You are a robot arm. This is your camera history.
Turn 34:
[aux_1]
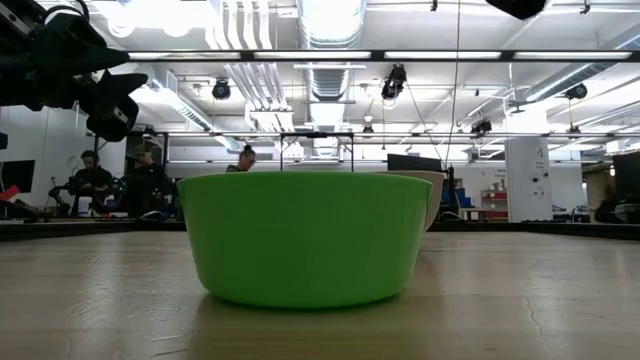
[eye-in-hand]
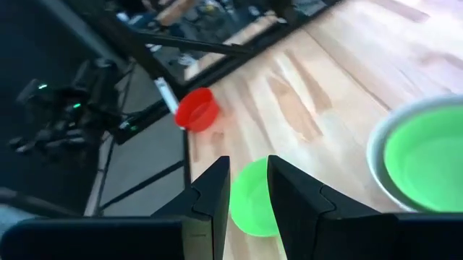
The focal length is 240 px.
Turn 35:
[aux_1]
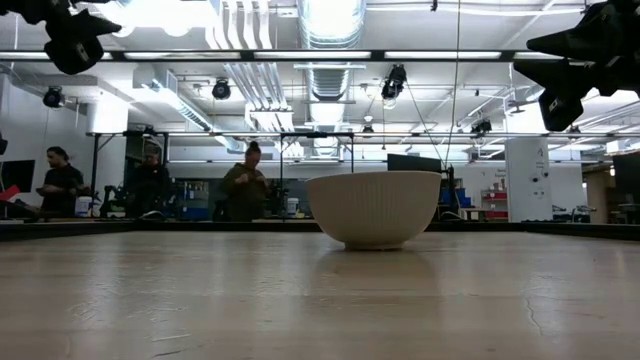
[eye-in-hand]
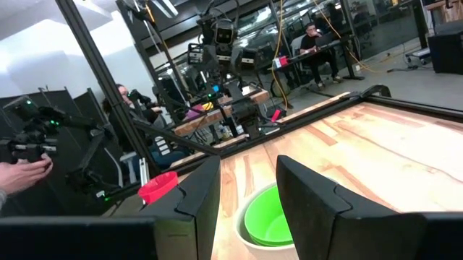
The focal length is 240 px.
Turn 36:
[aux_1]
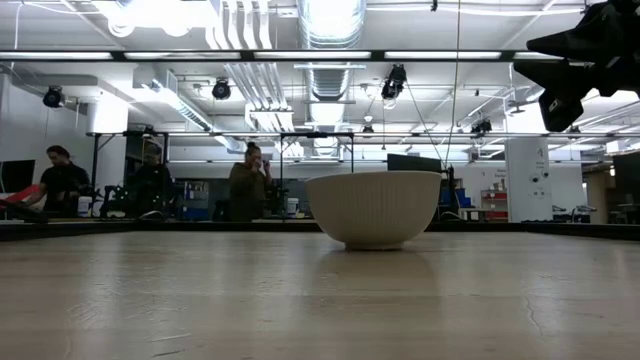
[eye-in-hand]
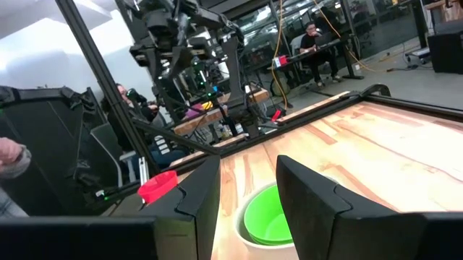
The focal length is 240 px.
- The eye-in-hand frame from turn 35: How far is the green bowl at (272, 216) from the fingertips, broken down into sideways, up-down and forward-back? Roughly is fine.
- right 50 millimeters; down 186 millimeters; forward 183 millimeters
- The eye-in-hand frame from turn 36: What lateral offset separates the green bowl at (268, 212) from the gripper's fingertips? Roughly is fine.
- right 44 millimeters
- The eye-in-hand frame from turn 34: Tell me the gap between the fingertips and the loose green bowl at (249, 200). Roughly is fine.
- around 299 millimeters
